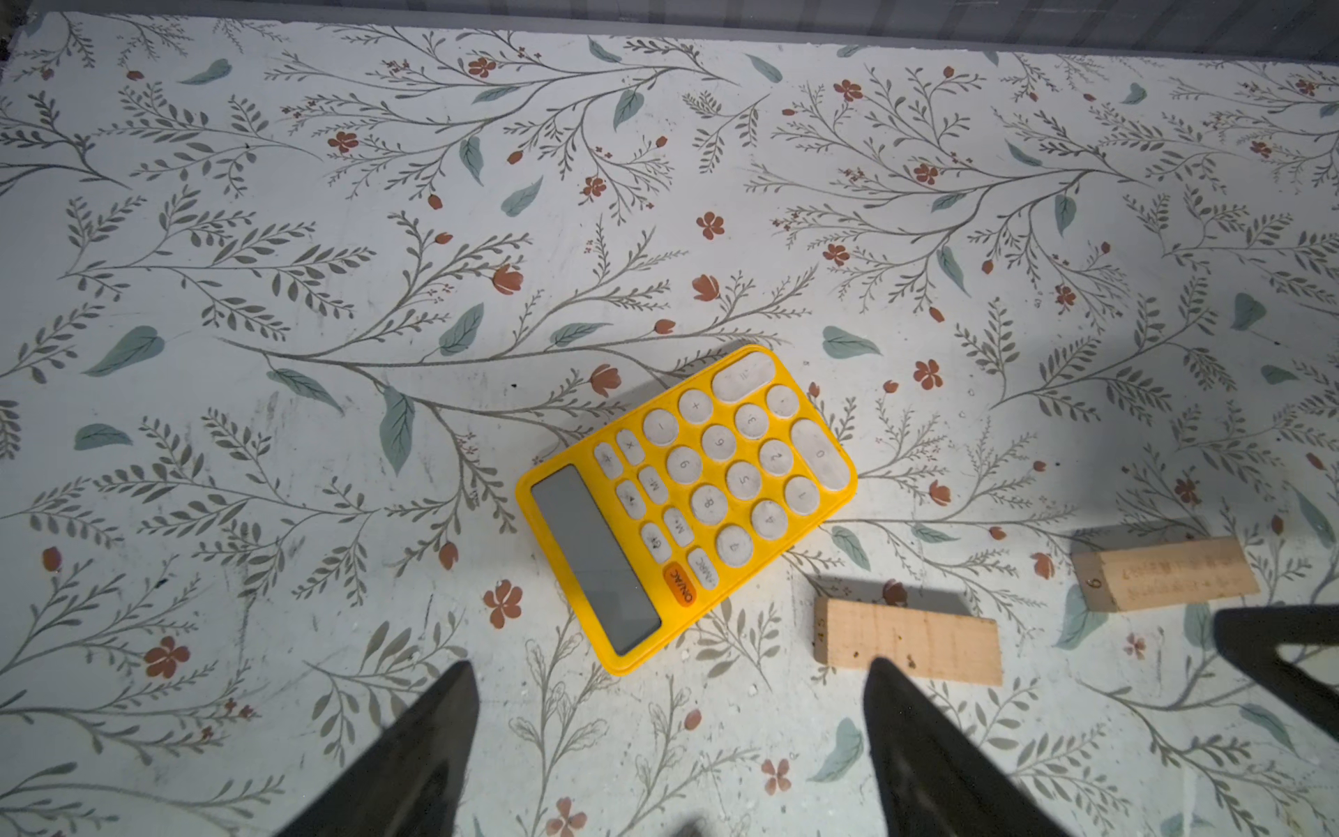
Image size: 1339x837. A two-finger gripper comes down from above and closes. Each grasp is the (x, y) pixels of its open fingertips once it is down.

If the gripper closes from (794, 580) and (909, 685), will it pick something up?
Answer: No

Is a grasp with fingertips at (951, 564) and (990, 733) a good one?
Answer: Yes

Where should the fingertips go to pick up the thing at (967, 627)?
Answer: [[897, 580], [902, 701]]

